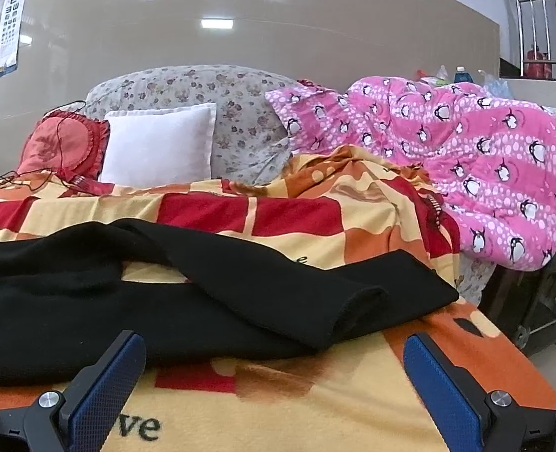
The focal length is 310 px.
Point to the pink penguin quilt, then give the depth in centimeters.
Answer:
[483,160], 67.6 centimeters

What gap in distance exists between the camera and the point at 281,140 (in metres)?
1.071

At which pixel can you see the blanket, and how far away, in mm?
(278, 445), 140 mm

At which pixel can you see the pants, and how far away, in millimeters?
[148,300], 243 millimeters

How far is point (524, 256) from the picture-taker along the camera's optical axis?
0.508 meters

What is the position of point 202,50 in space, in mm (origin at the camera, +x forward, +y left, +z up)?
(1228, 345, 816)

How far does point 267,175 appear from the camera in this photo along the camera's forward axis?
3.276 ft

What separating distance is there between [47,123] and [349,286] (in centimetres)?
116.1

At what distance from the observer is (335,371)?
0.650 feet

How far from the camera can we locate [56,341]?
17.6 cm

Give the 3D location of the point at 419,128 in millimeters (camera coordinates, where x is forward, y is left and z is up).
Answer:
(922, -473, 332)

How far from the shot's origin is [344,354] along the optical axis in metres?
0.216

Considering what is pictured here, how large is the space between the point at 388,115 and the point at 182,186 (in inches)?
33.87

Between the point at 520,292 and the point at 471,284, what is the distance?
38.6cm

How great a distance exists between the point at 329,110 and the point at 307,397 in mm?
1072

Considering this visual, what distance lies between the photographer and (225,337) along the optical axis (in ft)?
0.678

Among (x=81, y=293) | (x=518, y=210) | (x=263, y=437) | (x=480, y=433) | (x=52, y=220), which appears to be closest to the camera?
(x=480, y=433)

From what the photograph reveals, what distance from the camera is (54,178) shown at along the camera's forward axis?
760mm

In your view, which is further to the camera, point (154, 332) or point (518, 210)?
point (518, 210)

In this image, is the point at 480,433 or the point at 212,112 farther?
the point at 212,112
